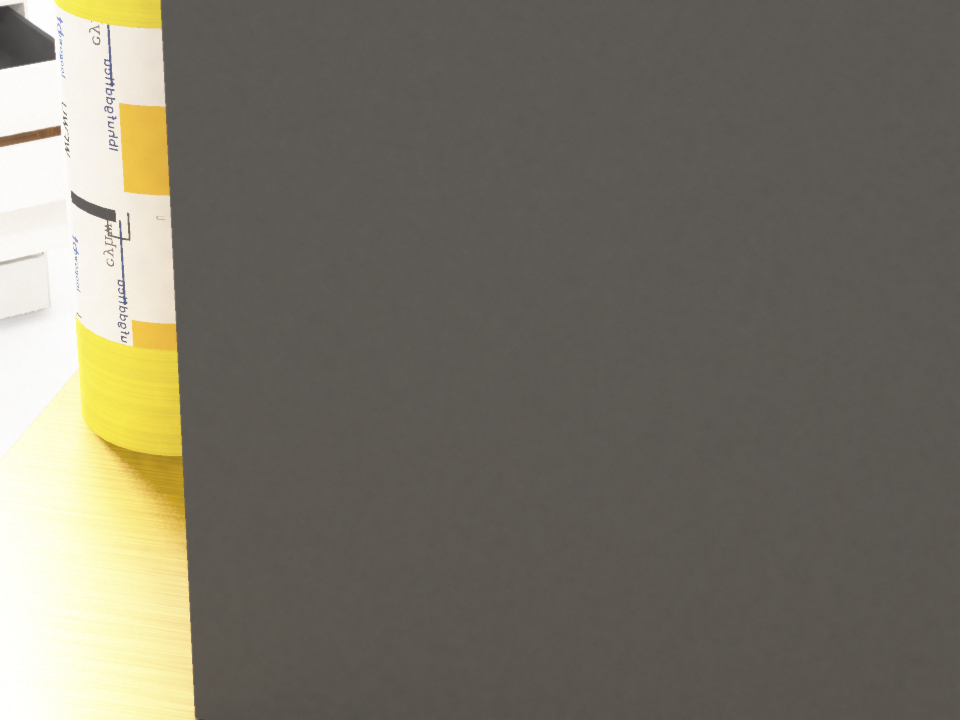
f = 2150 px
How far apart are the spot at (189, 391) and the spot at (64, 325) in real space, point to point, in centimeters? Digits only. 230
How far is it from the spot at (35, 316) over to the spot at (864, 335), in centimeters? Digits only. 241
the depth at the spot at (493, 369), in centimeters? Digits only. 53
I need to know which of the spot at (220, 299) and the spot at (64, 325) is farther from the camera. spot at (64, 325)
